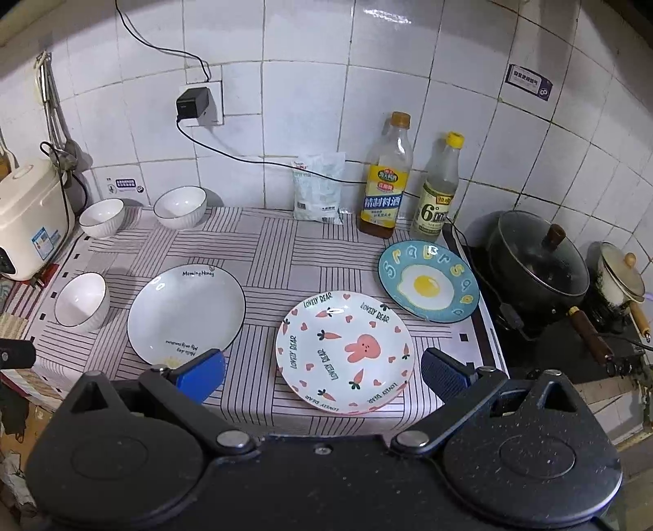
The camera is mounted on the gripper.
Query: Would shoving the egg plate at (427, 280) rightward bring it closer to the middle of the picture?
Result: no
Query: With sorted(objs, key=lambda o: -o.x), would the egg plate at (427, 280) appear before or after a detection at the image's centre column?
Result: before
